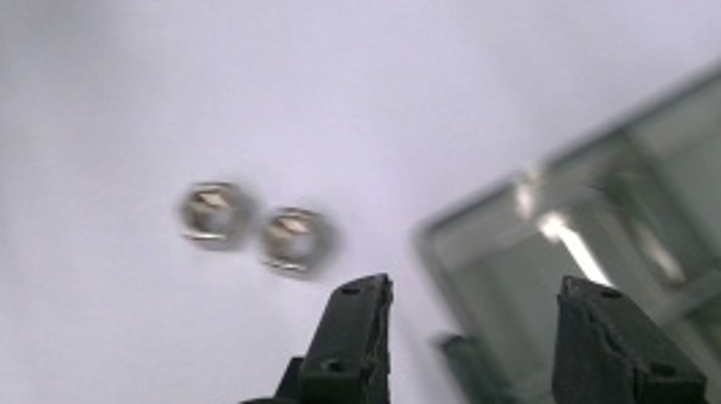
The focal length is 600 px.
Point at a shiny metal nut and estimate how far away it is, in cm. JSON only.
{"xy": [217, 203], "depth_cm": 20.0}
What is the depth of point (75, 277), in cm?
20.7
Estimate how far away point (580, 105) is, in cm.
20.5
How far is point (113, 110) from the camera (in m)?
0.224
